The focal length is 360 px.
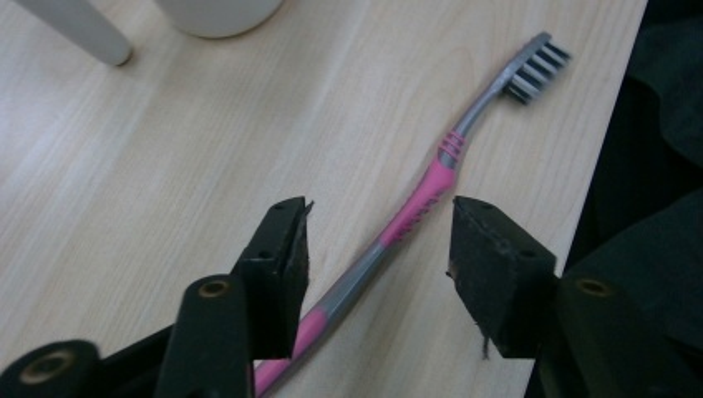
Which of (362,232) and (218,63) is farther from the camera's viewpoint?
(218,63)

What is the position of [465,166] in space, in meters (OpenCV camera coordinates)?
(0.045, -0.013, 0.142)

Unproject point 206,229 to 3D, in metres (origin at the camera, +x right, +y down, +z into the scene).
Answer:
(-0.060, 0.013, 0.149)

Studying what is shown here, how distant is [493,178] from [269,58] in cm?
11.3

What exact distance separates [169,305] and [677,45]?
313 mm

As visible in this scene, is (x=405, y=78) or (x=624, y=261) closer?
(x=405, y=78)

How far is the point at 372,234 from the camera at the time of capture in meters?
0.140

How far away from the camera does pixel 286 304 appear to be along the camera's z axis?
0.074m

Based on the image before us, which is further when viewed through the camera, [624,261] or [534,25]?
[624,261]

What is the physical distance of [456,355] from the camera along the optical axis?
0.125 meters

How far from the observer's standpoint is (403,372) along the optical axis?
0.414 feet

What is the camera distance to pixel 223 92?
16.6cm

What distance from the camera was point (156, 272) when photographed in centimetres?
14.7

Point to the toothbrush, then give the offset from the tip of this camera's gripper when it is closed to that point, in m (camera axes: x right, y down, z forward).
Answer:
[415,209], offset (0.014, -0.004, 0.020)

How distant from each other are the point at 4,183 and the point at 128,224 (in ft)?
0.234

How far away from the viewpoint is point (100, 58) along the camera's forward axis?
0.170m

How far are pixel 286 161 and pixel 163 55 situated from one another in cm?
8.8

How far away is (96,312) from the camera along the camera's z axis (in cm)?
14.6
